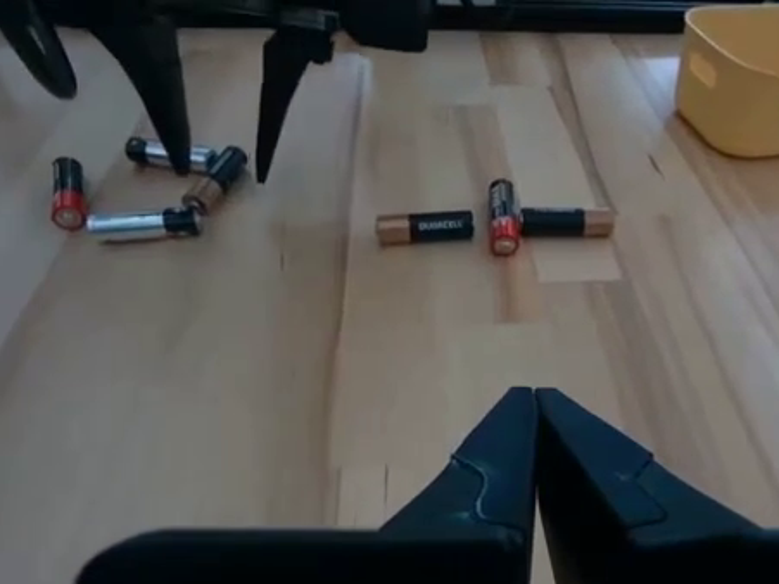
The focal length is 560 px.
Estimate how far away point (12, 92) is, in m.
0.37
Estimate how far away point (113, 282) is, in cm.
25.8
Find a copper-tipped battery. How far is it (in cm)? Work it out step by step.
Pixel: (441, 225)
Edge pixels: (375, 231), (472, 224)
Apparent size = sqrt((472 - 375)^2 + (231 - 224)^2) = 97 px
Real size: about 4.8 cm
Depth = focal length * real size / apparent size = 560 * 4.8 / 97 = 27.7 cm
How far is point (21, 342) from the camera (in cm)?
23.2
